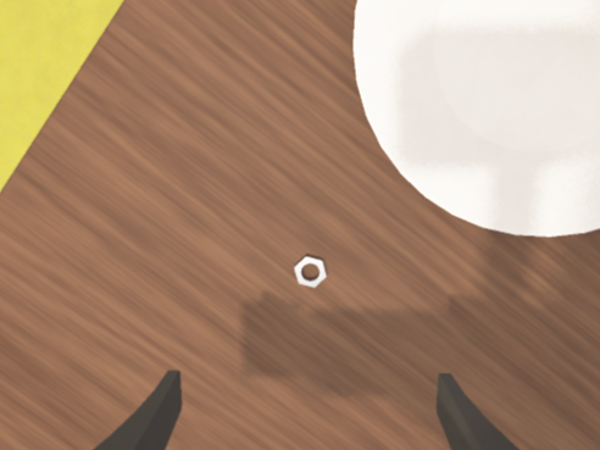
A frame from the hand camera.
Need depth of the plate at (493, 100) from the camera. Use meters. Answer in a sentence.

From the viewpoint of this photo, the plate at (493, 100) is 0.261 m away.

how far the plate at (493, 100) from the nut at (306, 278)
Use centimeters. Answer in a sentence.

Between the plate at (493, 100) and the nut at (306, 278), the distance is 14.0 cm.

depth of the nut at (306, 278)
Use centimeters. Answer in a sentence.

The camera sees the nut at (306, 278) at a depth of 28.4 cm.

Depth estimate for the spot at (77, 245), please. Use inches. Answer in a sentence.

The camera is separated from the spot at (77, 245) by 11.5 in.

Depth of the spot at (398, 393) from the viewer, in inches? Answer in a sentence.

In this image, the depth of the spot at (398, 393) is roughly 11.8 in.

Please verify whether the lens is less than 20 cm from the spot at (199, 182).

nope

